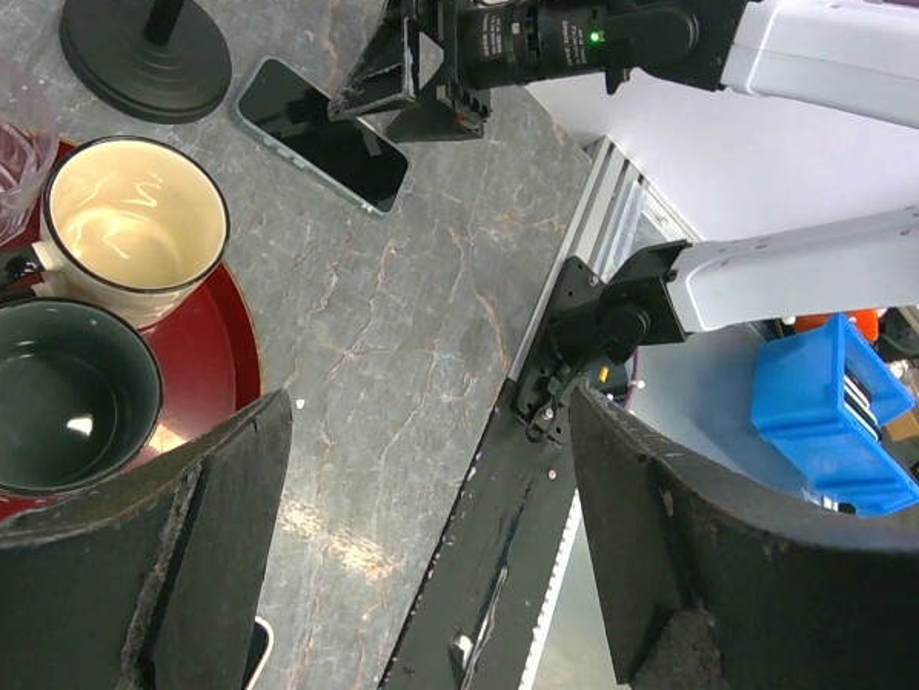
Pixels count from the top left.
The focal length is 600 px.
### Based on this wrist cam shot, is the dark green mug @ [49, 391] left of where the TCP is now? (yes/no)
Yes

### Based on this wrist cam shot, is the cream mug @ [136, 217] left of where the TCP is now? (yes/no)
Yes

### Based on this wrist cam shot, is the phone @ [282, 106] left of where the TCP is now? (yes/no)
Yes

